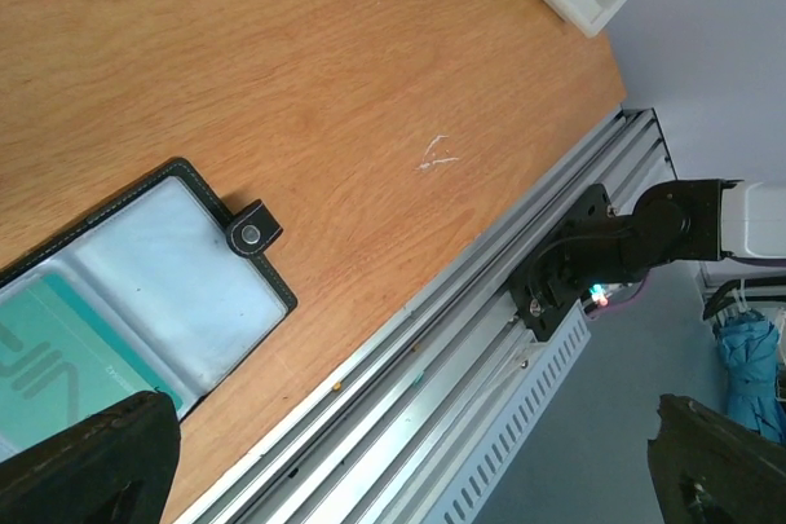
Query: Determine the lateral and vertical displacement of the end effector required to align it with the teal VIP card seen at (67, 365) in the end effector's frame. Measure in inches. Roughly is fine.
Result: 6 left, 3 down
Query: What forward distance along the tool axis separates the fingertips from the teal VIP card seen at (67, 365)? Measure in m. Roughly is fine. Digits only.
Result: 0.10
